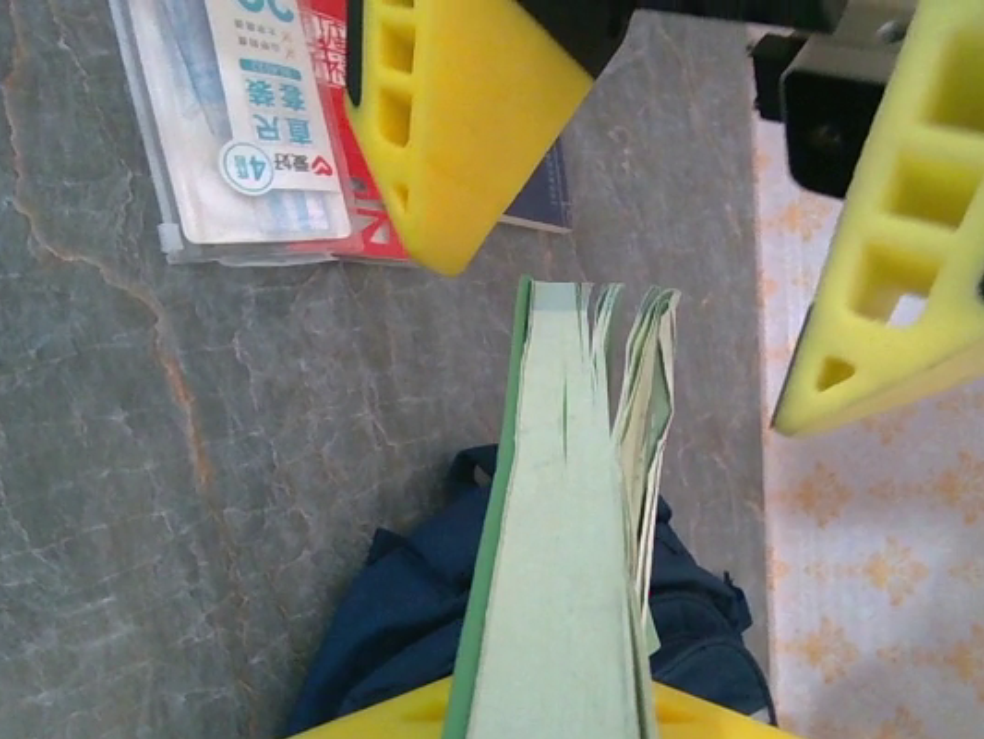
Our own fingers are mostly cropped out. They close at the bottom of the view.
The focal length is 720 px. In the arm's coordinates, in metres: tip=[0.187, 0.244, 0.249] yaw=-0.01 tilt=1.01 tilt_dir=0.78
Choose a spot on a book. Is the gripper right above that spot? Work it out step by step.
Book: at (554, 610)
Where the gripper would land: (45, 626)
Gap right in the image ≈ -0.021 m, ignoring height (the point only appears right of the landing spot because of the viewpoint)
Gap up in the image ≈ 0.014 m
Image right, in the arm's axes = (cos(yaw), sin(yaw)) = (cos(-0.01), sin(-0.01)) = (1.000, -0.010)
Image up, in the arm's axes = (-sin(yaw), cos(yaw)) = (0.010, 1.000)
Move = gap right × image right + gap up × image up = -0.021 × (1.000, -0.010) + 0.014 × (0.010, 1.000) = (-0.021, 0.014) m
Target = tip + move = (0.187, 0.244) + (-0.021, 0.014) = (0.166, 0.258) m
Distance to move = √((-0.021)² + 0.014²) = 0.025 m
Lined up (within 0.02 m)? 0.025 ≥ 0.02, so no
